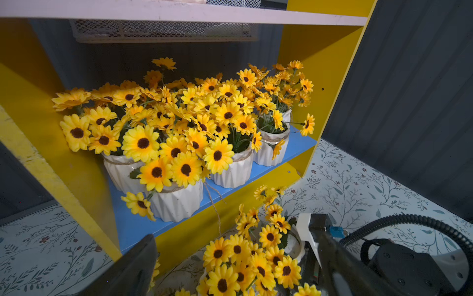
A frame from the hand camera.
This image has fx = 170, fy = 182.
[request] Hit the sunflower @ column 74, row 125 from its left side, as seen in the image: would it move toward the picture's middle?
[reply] yes
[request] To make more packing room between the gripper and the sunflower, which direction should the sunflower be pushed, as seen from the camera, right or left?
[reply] left
